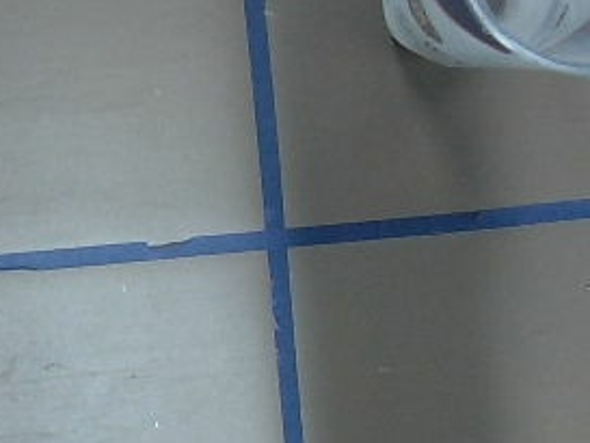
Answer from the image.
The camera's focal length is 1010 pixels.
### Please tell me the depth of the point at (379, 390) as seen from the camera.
50.9 cm

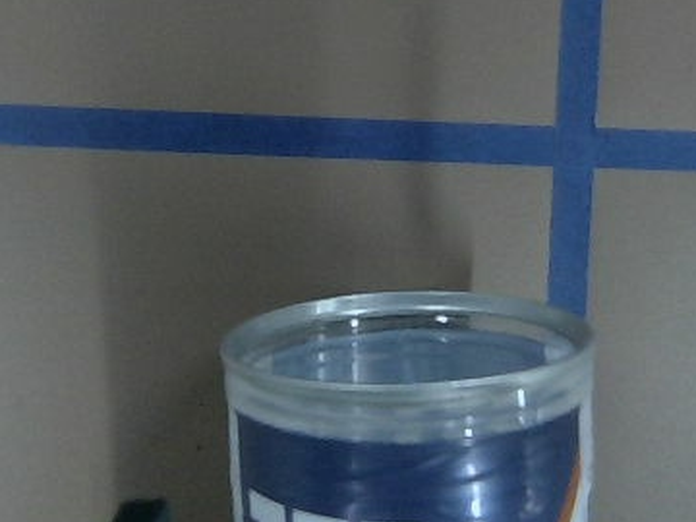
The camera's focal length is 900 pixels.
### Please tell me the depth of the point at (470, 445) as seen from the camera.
15.4 cm

